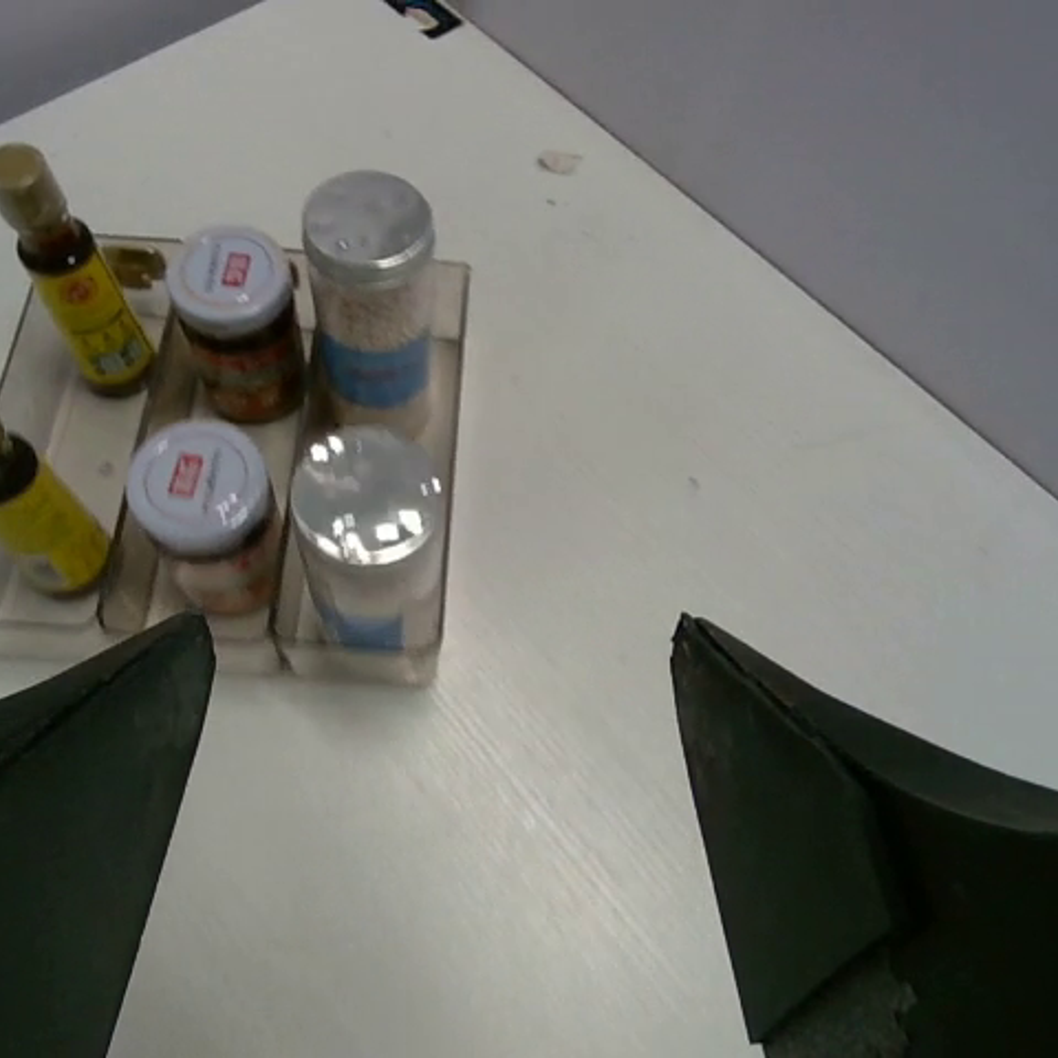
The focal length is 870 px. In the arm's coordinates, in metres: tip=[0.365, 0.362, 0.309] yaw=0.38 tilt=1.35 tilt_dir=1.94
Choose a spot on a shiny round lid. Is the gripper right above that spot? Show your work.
Shiny round lid: pixel (199, 486)
Going straight down, the gripper lands at: (425, 850)
Error right in the picture ~ -0.104 m
Error up in the picture ~ 0.138 m
Picture right, in the arm's axes = (cos(yaw), sin(yaw)) = (cos(0.38), sin(0.38)) = (0.929, 0.371)
Picture up, in the arm's axes = (-sin(yaw), cos(yaw)) = (-0.371, 0.929)
Move = error right * picture right + error up * picture up = -0.104 * (0.929, 0.371) + 0.138 * (-0.371, 0.929) = (-0.148, 0.090) m
Goal = tip + move = (0.365, 0.362) + (-0.148, 0.090) = (0.217, 0.452) m
Distance to move = sqrt((-0.148)**2 + 0.090**2) = 0.173 m
Lined up (within 0.02 m)? 0.173 >= 0.02, so no
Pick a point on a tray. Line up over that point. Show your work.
Tray: pixel (87, 435)
Going straight down, the gripper lands at: (425, 850)
Error right in the picture ~ -0.203 m
Error up in the picture ~ 0.221 m
Picture right, in the arm's axes = (cos(yaw), sin(yaw)) = (cos(0.38), sin(0.38)) = (0.929, 0.371)
Picture up, in the arm's axes = (-sin(yaw), cos(yaw)) = (-0.371, 0.929)
Move = error right * picture right + error up * picture up = -0.203 * (0.929, 0.371) + 0.221 * (-0.371, 0.929) = (-0.271, 0.130) m
Goal = tip + move = (0.365, 0.362) + (-0.271, 0.130) = (0.094, 0.492) m
Distance to move = sqrt((-0.271)**2 + 0.130**2) = 0.301 m
Lined up to begin with (within 0.02 m)? 0.301 >= 0.02, so no
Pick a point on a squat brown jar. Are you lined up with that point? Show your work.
Squat brown jar: pixel (228, 276)
Going straight down, the gripper lands at: (425, 850)
Error right in the picture ~ -0.108 m
Error up in the picture ~ 0.254 m
Picture right, in the arm's axes = (cos(yaw), sin(yaw)) = (cos(0.38), sin(0.38)) = (0.929, 0.371)
Picture up, in the arm's axes = (-sin(yaw), cos(yaw)) = (-0.371, 0.929)
Move = error right * picture right + error up * picture up = -0.108 * (0.929, 0.371) + 0.254 * (-0.371, 0.929) = (-0.195, 0.196) m
Goal = tip + move = (0.365, 0.362) + (-0.195, 0.196) = (0.170, 0.558) m
Distance to move = sqrt((-0.195)**2 + 0.196**2) = 0.276 m
Lined up (within 0.02 m)? 0.276 >= 0.02, so no
